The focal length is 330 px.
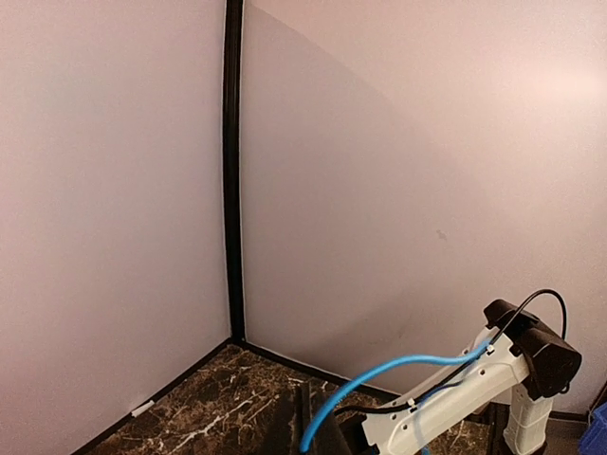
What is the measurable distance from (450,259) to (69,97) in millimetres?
747

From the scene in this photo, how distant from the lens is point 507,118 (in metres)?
0.479

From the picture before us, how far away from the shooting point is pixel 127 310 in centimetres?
58.5

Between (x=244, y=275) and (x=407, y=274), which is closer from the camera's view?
(x=407, y=274)

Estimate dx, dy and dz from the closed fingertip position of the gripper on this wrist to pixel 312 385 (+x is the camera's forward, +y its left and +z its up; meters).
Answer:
(0.628, -0.038, -0.322)

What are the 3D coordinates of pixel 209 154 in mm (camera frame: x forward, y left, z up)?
(726, 201, 173)

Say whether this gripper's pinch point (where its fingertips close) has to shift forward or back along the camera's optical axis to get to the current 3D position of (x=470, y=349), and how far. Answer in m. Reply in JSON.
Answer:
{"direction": "forward", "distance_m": 0.215}

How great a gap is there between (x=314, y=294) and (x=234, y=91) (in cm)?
52.5

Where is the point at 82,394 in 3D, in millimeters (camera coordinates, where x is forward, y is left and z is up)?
(490, 421, -329)

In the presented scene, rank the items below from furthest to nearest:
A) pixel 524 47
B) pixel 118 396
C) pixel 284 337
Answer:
pixel 284 337
pixel 118 396
pixel 524 47

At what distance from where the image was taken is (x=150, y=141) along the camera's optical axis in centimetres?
57.3

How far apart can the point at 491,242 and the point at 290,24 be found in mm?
624

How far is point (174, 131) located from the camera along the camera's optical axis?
622 millimetres

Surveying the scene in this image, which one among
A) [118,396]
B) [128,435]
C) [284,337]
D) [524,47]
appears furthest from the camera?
[284,337]

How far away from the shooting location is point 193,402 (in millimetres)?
641

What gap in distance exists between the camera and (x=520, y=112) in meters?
0.464

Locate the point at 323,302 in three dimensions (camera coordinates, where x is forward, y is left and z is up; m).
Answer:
(0.772, -0.068, -0.179)

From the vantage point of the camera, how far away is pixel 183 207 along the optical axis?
686 mm

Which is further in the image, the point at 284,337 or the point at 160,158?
the point at 284,337

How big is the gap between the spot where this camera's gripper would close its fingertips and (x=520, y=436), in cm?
45.3

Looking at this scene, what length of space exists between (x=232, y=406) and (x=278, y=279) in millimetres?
335

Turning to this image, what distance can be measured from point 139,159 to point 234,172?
0.268 m

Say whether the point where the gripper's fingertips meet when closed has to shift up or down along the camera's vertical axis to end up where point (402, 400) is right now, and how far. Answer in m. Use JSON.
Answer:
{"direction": "down", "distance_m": 0.135}

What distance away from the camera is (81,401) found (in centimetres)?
48.5

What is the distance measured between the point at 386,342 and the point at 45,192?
2.476 ft

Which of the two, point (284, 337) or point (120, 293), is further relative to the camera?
point (284, 337)

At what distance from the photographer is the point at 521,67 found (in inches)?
17.24
